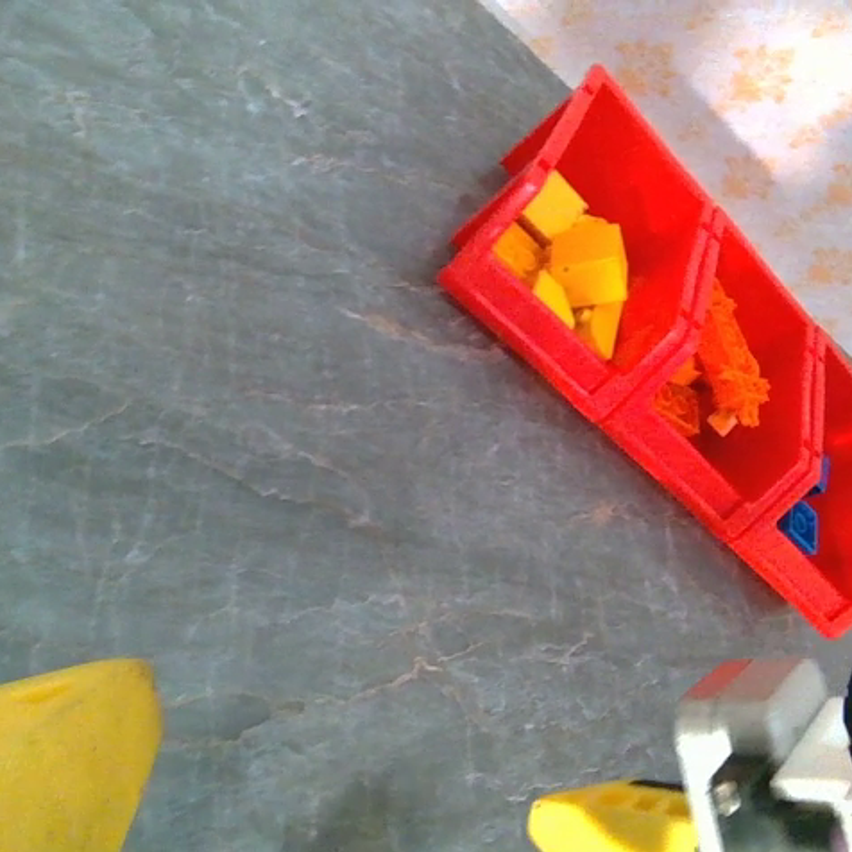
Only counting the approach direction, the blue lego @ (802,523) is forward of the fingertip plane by 32.6 centimetres.
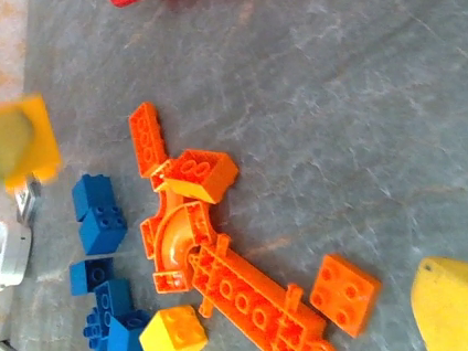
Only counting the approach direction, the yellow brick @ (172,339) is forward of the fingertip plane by 14.1 centimetres.
